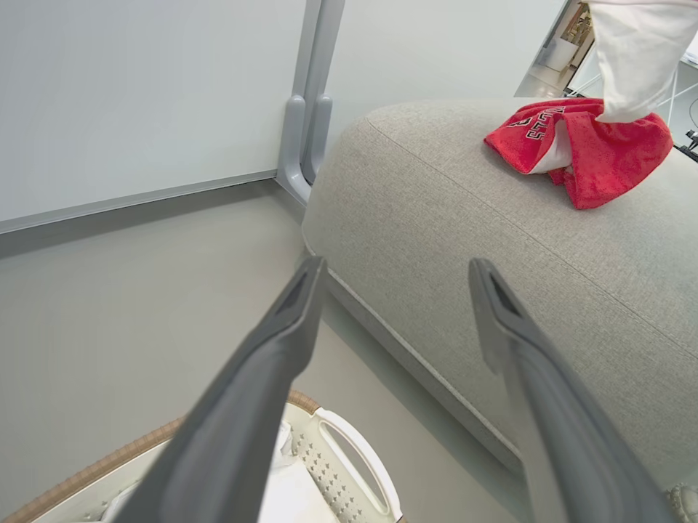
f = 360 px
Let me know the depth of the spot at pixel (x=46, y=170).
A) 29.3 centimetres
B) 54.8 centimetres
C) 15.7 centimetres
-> B
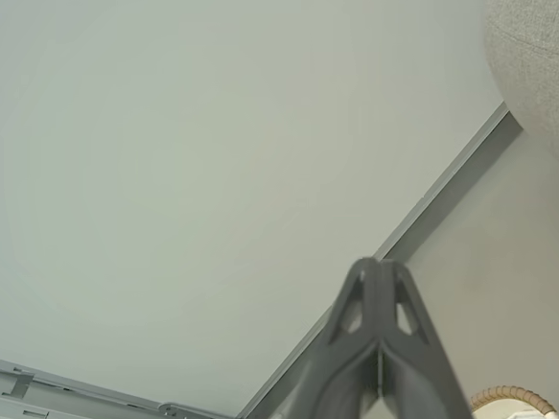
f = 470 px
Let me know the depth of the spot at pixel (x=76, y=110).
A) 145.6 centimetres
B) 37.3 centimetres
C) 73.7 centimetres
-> C
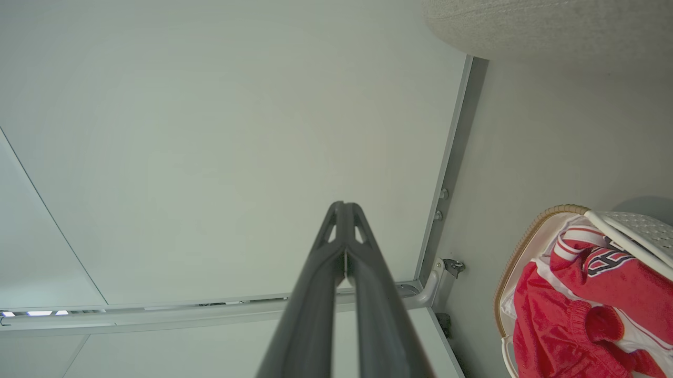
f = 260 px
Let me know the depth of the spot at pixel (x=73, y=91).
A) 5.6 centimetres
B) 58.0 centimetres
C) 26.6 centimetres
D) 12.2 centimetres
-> B
